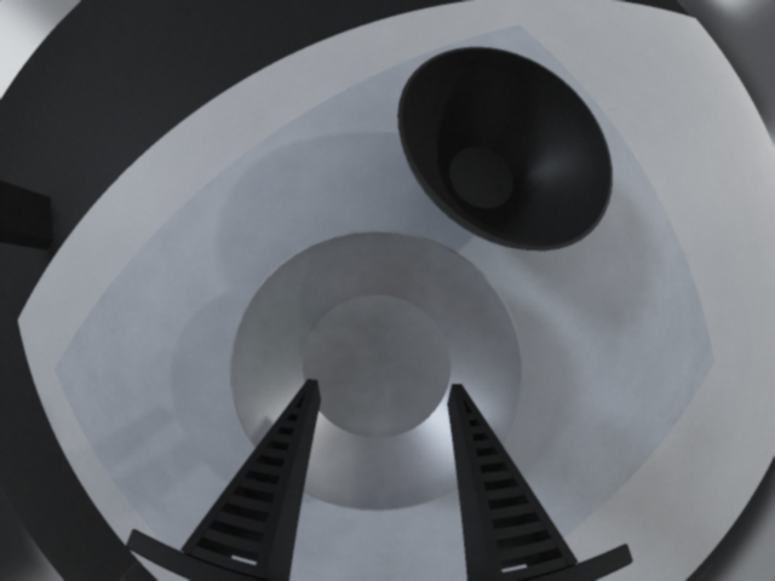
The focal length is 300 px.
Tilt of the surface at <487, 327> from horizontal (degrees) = 53
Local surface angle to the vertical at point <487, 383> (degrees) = 40
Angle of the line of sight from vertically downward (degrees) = 2
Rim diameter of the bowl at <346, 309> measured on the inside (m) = 0.130
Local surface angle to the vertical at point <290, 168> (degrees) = 90
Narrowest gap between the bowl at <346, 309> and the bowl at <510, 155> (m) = 0.010
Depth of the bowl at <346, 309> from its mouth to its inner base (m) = 0.033
